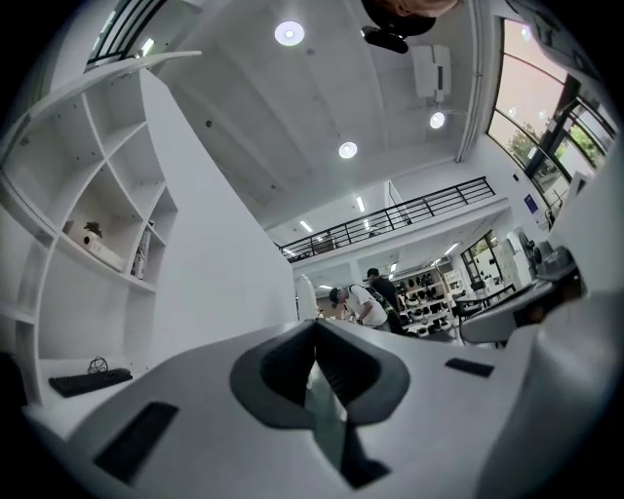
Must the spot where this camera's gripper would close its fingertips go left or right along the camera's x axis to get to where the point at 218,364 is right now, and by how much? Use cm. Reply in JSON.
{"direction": "left", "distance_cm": 5.1}

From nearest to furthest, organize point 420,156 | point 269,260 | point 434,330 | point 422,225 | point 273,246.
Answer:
point 269,260
point 273,246
point 434,330
point 422,225
point 420,156

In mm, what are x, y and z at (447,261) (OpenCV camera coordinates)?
(5772, 534, 5062)

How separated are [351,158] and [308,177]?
1.75m

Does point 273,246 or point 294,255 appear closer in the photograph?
point 273,246

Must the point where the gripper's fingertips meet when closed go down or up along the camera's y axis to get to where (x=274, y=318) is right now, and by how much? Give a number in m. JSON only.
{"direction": "down", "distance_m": 0.850}

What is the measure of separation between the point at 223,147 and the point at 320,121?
10.366 feet

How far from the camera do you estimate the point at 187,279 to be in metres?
0.90

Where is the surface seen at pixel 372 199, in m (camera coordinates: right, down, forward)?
(2.586, -2.171, 5.941)

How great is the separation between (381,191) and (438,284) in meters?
4.20

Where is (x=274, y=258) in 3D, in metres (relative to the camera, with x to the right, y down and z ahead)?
(-0.634, 0.155, 2.367)

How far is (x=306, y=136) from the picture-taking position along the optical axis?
405.8cm

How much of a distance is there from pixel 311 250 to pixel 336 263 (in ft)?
3.67

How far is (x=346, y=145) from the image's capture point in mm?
3676

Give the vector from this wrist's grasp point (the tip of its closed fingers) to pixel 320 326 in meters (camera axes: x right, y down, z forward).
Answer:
(-0.003, 0.000, -0.014)

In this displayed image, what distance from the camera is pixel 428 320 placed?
3.13 m

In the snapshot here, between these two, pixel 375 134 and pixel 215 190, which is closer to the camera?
pixel 215 190

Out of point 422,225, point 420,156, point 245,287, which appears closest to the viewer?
point 245,287

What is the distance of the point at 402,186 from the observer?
476.7cm

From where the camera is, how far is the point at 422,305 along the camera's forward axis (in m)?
3.22

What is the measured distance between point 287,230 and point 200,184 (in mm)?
5562

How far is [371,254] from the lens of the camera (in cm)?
414.7

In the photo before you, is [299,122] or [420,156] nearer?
[299,122]

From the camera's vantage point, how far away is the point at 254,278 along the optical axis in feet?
5.66

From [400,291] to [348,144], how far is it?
172.44 inches

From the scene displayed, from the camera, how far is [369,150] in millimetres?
4532

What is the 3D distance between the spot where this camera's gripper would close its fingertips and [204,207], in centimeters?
169.2
